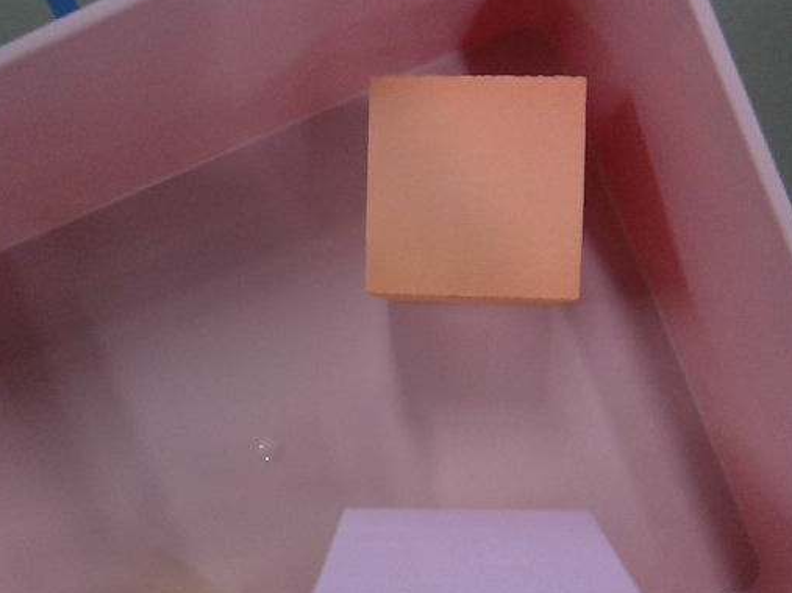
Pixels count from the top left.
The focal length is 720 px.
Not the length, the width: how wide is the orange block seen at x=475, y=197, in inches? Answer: Roughly 2.4 in
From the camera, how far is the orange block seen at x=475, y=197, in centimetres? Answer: Roughly 20.4 cm
